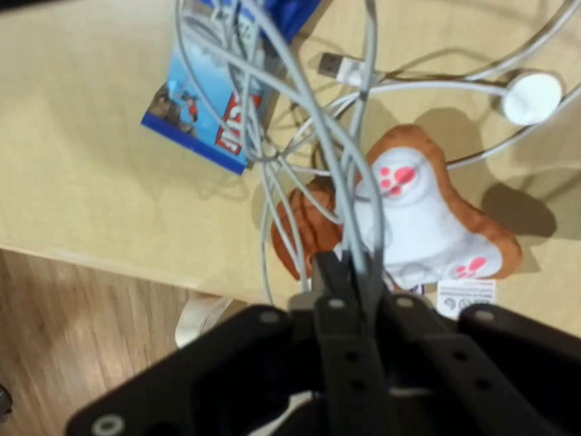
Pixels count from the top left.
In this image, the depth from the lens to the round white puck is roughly 257 mm.
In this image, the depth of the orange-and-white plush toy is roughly 253 mm.
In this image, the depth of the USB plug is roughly 275 mm.
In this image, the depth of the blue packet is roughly 287 mm.
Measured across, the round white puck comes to 29 mm.
